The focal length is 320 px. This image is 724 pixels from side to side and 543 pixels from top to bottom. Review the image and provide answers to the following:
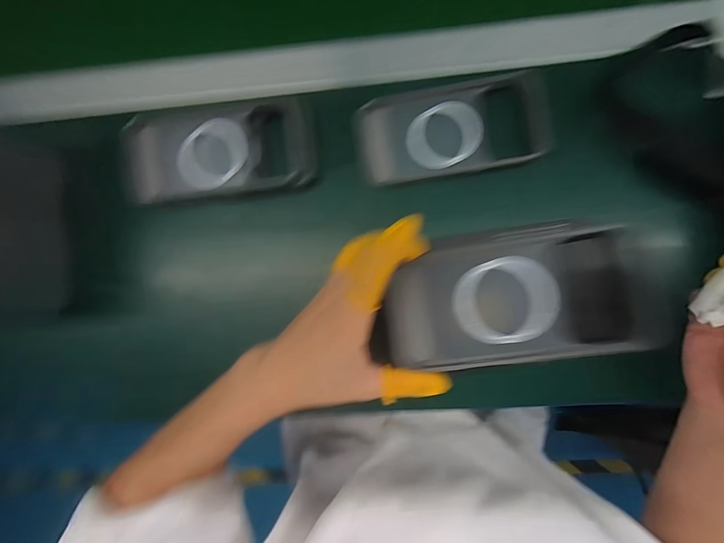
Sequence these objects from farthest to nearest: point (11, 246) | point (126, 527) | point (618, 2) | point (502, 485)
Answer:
point (618, 2)
point (11, 246)
point (502, 485)
point (126, 527)

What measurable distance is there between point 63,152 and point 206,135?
0.489 feet

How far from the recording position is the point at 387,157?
29.0 cm

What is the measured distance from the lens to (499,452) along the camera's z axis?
10.08 inches

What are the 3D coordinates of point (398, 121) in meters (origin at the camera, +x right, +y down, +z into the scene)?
(0.033, -0.135, 0.287)

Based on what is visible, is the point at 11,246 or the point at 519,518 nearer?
the point at 519,518

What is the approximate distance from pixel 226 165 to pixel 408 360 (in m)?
0.226

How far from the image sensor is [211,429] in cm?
21.3

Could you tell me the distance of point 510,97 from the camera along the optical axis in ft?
0.896

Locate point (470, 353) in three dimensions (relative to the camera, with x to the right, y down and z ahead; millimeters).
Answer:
(73, 54, 215)

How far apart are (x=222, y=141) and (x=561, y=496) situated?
0.377 meters

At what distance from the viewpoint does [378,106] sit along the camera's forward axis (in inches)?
11.22

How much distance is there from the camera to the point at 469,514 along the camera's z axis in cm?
20.2

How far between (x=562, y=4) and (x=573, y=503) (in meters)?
1.050

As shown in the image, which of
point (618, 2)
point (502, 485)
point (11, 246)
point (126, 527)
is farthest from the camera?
point (618, 2)

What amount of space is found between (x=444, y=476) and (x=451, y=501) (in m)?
0.020

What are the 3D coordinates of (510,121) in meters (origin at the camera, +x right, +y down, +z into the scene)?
(0.128, -0.129, 0.275)

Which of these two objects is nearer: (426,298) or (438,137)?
(426,298)

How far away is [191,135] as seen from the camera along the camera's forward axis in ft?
0.927

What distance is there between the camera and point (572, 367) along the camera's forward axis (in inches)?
14.16

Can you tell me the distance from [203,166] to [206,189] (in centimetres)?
2.1

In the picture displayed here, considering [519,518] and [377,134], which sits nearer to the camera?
[519,518]

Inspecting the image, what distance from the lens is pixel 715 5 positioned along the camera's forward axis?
0.274 metres
